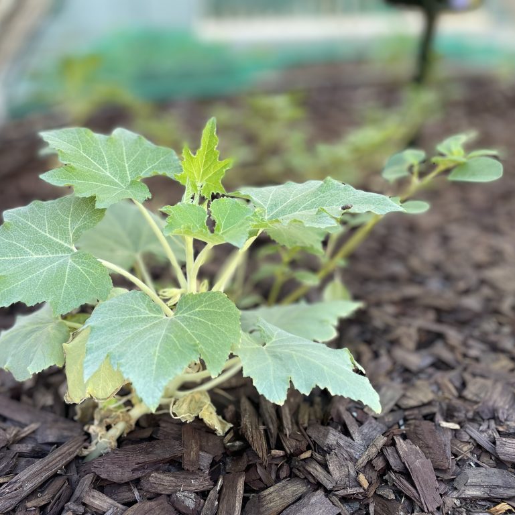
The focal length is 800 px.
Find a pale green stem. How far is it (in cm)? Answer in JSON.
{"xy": [163, 245], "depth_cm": 49.0}
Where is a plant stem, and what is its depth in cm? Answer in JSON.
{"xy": [336, 257], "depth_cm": 60.5}
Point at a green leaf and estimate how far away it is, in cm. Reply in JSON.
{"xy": [37, 257], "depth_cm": 46.1}
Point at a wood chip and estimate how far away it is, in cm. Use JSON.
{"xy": [32, 416], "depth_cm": 54.9}
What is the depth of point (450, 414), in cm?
53.6
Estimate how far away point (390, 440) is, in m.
0.511
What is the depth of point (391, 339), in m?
0.623
